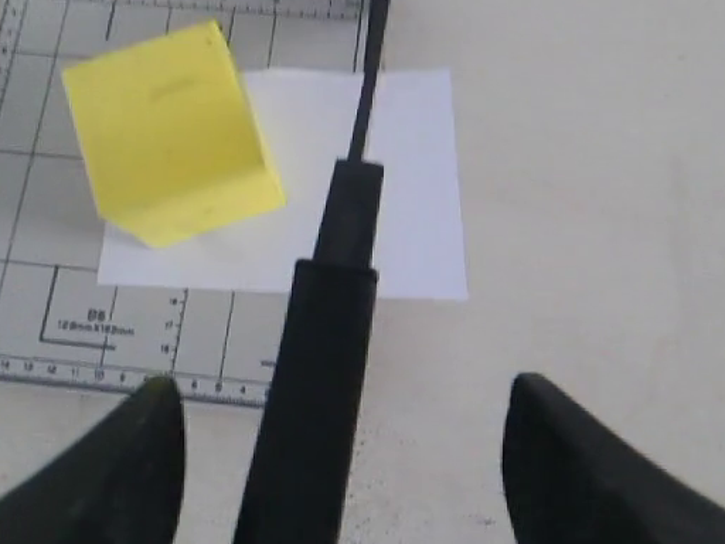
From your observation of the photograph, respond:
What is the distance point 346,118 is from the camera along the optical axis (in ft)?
1.007

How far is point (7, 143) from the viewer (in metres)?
0.313

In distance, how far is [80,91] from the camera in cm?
25.2

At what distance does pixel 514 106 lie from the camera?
0.343 m

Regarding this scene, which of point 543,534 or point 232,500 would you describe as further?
point 232,500

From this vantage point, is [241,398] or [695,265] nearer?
[241,398]

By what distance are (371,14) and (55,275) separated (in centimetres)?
18.2

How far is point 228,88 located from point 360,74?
0.082 meters

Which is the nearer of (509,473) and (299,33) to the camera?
(509,473)

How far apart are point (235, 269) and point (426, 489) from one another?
126 mm

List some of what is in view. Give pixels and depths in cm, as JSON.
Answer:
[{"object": "raised cutter blade", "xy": [323, 326], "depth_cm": 14.0}, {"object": "paper", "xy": [414, 199], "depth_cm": 33.6}]

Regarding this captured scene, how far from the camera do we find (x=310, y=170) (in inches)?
11.91

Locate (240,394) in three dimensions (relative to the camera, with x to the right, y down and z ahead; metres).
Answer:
(-0.050, 0.049, 0.284)

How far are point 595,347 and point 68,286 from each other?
0.232 m

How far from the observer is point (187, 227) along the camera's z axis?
285 mm

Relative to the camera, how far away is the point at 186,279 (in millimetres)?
295

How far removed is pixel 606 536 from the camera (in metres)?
0.082

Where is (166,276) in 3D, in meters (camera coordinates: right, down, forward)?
(-0.083, 0.002, 0.296)
